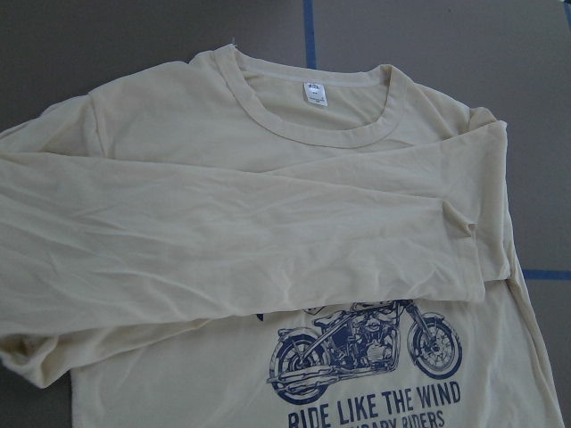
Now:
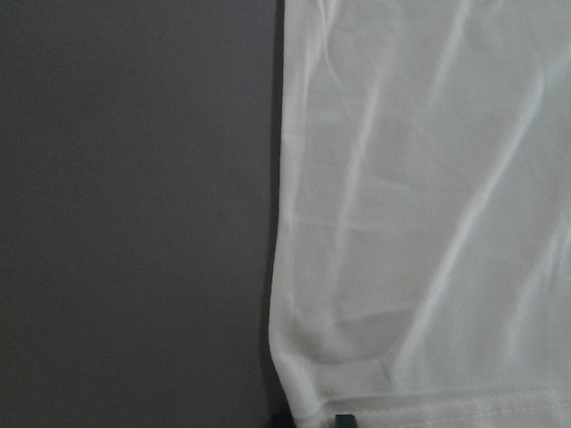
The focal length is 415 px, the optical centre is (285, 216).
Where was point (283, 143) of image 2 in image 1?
out of view
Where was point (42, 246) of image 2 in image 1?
out of view
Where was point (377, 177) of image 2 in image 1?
out of view
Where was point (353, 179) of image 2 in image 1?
out of view
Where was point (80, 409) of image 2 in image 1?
out of view
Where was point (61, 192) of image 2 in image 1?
out of view
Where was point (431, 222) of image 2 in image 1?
out of view
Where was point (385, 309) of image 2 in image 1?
out of view
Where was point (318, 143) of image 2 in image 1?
out of view
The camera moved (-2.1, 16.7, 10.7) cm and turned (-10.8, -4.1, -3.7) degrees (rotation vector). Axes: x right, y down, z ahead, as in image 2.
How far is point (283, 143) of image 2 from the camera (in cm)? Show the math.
Same point in image 1: out of view, so can't triangulate
Estimated depth ≈ 15.9 cm
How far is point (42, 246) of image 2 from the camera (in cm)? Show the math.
Same point in image 1: out of view, so can't triangulate
Estimated depth ≈ 14.0 cm
